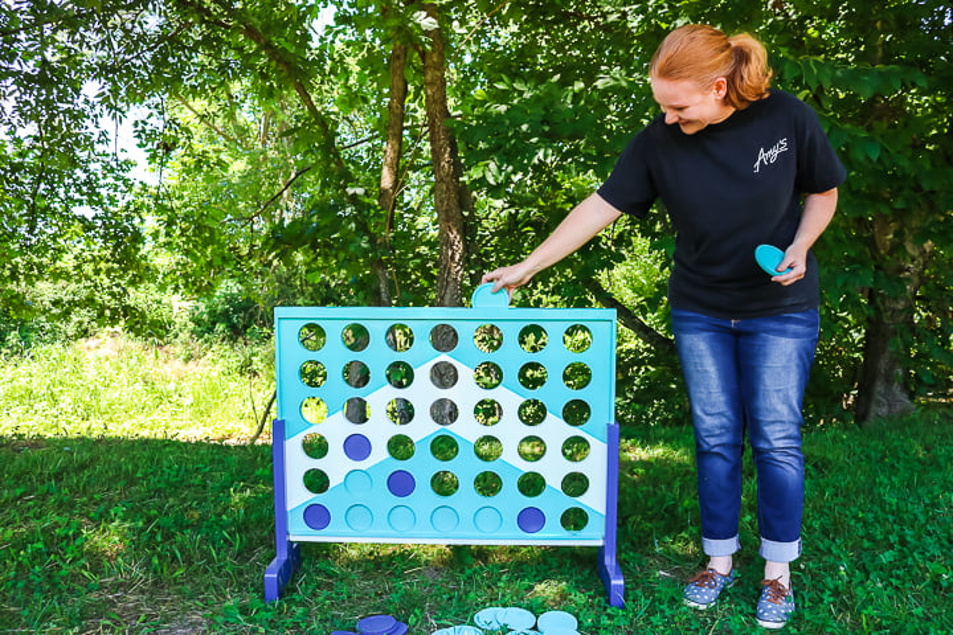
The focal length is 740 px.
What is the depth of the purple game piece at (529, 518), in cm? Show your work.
Edges: (517, 520), (545, 520)
Physical span ~ 9.8 cm
Span in pixels = 545 - 517 = 28 px
Depth = focal length * physical span / span in pixels = 740 * 9.8 / 28 = 259.0 cm
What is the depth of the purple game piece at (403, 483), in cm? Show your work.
Edges: (387, 483), (415, 483)
Physical span ~ 10.0 cm
Span in pixels = 415 - 387 = 28 px
Depth = focal length * physical span / span in pixels = 740 * 10.0 / 28 = 264.3 cm
